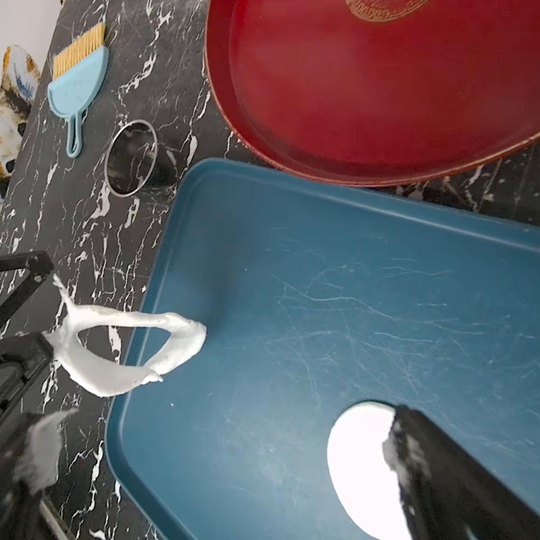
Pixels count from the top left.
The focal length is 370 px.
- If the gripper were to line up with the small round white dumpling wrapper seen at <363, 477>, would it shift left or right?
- Right, that's it.
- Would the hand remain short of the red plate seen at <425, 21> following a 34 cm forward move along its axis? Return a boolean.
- false
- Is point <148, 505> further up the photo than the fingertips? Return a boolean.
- False.
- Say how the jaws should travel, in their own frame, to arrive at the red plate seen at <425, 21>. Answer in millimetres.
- Move the gripper 136 mm to the right, 88 mm up and 216 mm forward.
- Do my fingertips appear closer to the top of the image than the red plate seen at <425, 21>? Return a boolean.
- False.
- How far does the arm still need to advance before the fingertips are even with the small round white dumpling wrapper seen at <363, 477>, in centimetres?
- 6.8 cm along the approach axis.
